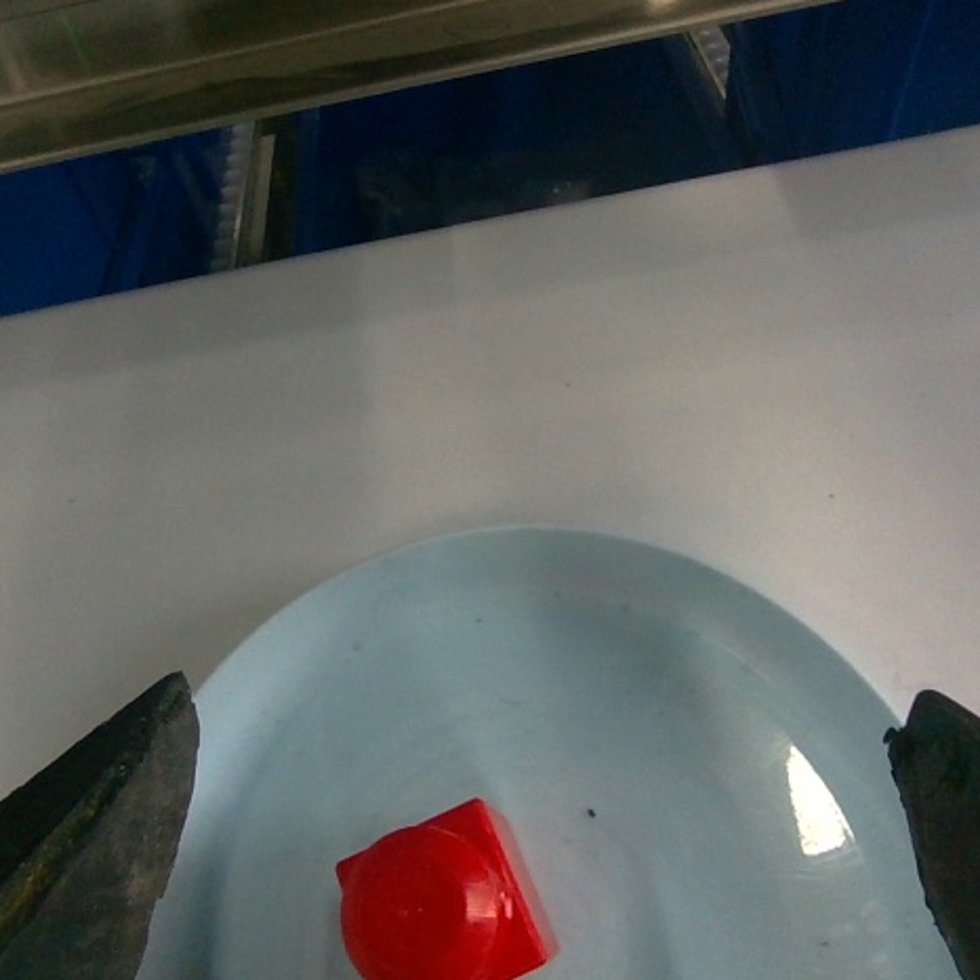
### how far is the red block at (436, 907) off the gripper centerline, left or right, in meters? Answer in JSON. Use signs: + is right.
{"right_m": -0.015}

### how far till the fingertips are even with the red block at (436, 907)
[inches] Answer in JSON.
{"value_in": 1.0}

